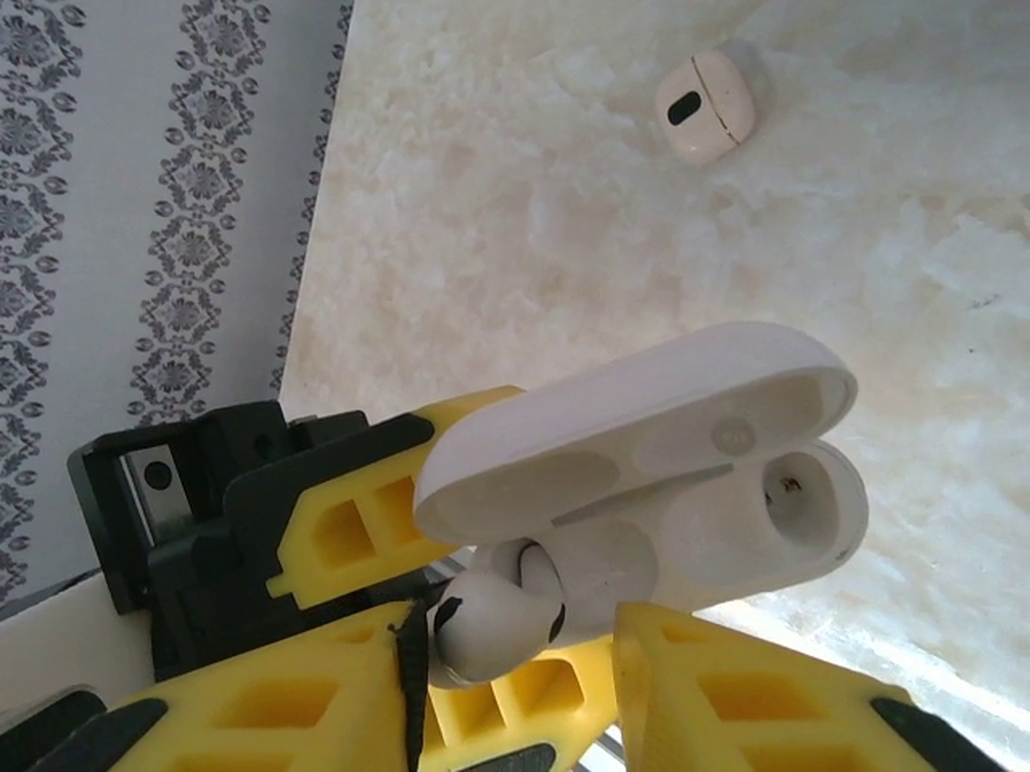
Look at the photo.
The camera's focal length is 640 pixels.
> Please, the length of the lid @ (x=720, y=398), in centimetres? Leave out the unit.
5.6
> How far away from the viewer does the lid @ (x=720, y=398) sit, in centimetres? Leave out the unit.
7.5
